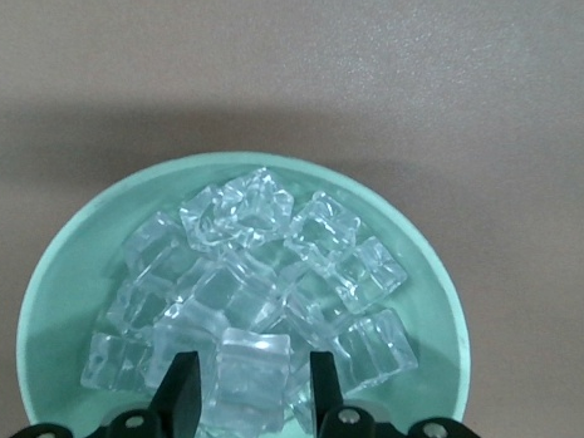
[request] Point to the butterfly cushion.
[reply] I can't find the butterfly cushion in this picture.
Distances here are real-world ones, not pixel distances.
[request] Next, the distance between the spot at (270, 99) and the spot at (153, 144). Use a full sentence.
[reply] The distance from the spot at (270, 99) to the spot at (153, 144) is 4.7 centimetres.
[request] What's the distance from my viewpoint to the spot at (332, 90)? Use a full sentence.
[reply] Relative to the camera, the spot at (332, 90) sits at a depth of 17.6 centimetres.
